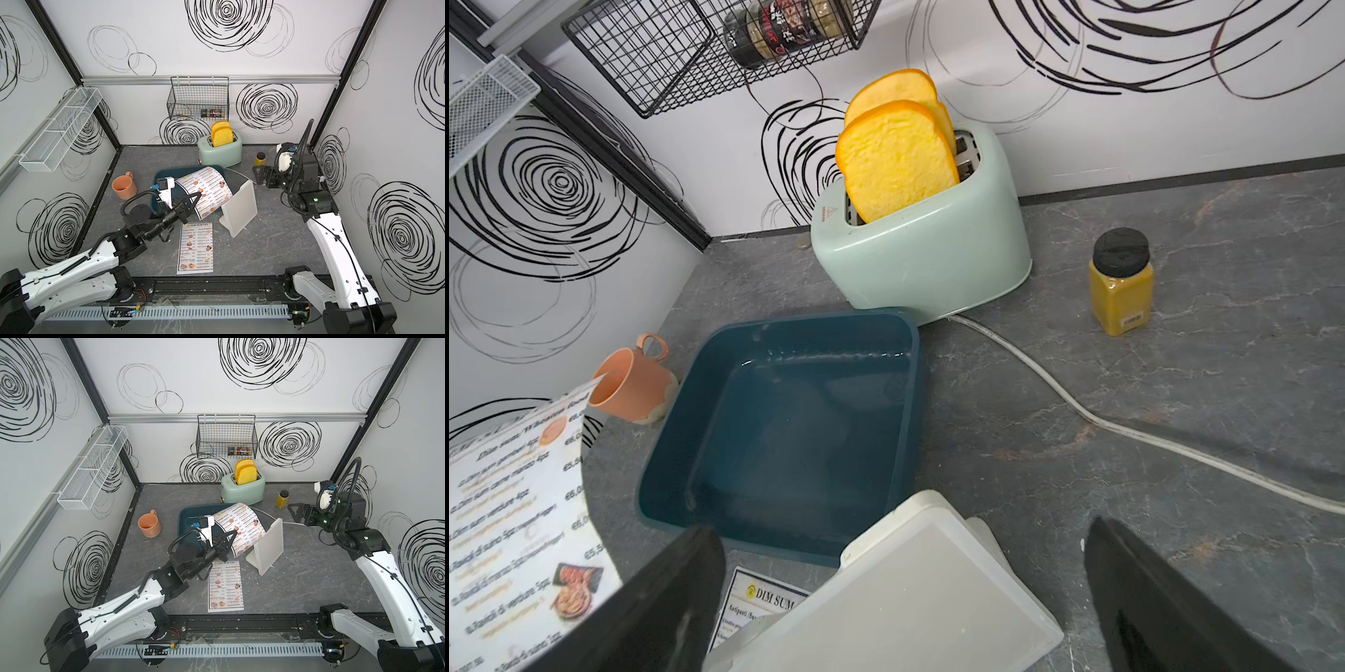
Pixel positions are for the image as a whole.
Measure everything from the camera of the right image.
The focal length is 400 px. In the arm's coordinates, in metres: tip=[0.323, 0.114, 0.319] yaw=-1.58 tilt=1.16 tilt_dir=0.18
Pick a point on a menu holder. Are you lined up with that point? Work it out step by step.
Menu holder: pixel (920, 590)
Going straight down, the gripper lands at: (1045, 609)
Error right in the picture ≈ -0.054 m
Error up in the picture ≈ 0.004 m
Picture right, in the arm's axes = (cos(yaw), sin(yaw)) = (cos(-1.58), sin(-1.58)) = (-0.009, -1.000)
Picture up, in the arm's axes = (-sin(yaw), cos(yaw)) = (1.000, -0.009)
Move = error right × picture right + error up × picture up = -0.054 × (-0.009, -1.000) + 0.004 × (1.000, -0.009) = (0.004, 0.054) m
Target = tip + move = (0.323, 0.114) + (0.004, 0.054) = (0.327, 0.168) m
Length of the move = √(0.004² + 0.054²) = 0.054 m
Lined up (within 0.02 m)? 0.054 ≥ 0.02, so no
